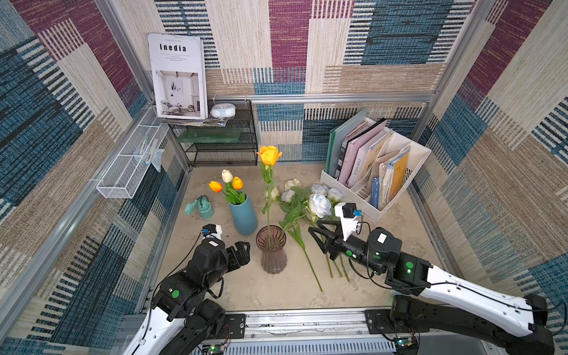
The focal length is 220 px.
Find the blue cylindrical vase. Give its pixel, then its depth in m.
(243, 213), 0.813 m
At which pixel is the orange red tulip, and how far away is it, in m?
(217, 187), 0.743 m
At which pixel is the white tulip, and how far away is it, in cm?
(227, 176), 74.6 cm
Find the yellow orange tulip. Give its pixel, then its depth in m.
(237, 183), 0.722 m
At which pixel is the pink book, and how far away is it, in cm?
(344, 174), 99.6 cm
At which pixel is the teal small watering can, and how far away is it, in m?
(205, 209), 0.977 m
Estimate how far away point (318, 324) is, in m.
0.762
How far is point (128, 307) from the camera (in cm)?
79.9
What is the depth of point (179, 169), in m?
1.200
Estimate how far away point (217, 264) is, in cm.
54.5
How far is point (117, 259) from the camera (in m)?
0.752
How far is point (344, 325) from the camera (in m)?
0.765
